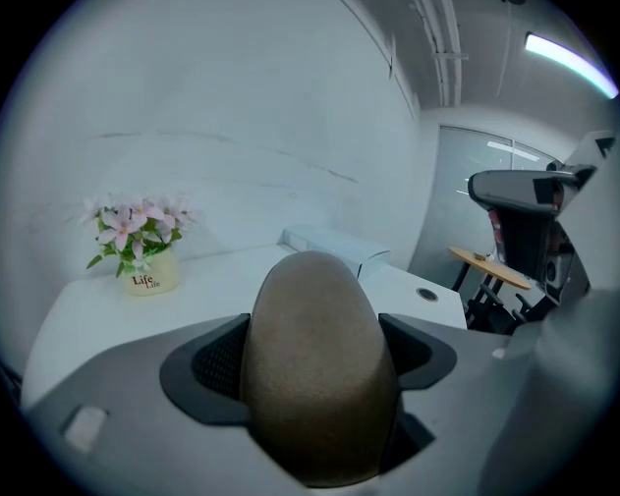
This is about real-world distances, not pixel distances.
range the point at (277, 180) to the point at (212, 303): 0.39 m
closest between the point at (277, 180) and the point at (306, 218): the point at (277, 180)
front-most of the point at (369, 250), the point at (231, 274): the point at (231, 274)
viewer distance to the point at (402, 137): 1.04 m
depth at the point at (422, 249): 1.82 m
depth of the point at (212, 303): 0.23 m
